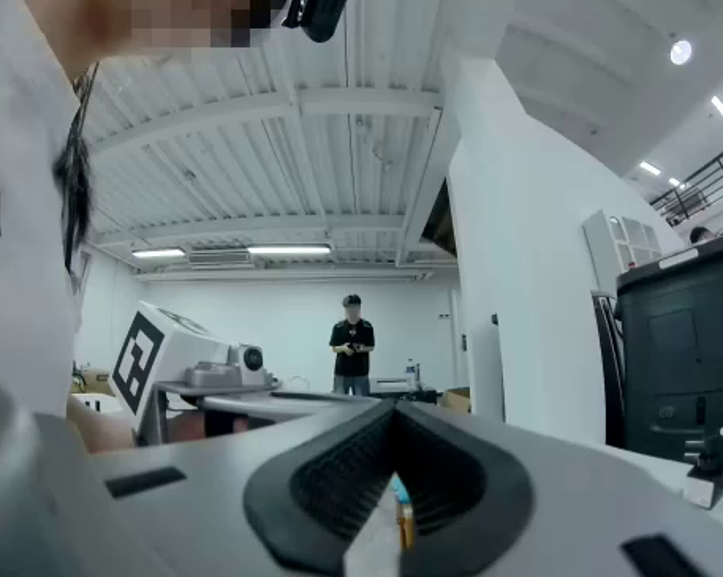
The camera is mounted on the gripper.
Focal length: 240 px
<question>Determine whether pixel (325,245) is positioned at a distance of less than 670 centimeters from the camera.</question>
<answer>yes</answer>
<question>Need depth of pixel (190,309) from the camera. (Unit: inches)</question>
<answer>~173.1 inches</answer>
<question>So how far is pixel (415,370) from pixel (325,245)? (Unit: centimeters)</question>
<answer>~216.5 centimeters</answer>
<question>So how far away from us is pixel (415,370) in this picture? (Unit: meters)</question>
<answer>~1.822 meters</answer>
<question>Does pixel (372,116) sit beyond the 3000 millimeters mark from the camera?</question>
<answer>no</answer>
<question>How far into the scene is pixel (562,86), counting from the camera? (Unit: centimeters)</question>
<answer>~252.8 centimeters</answer>
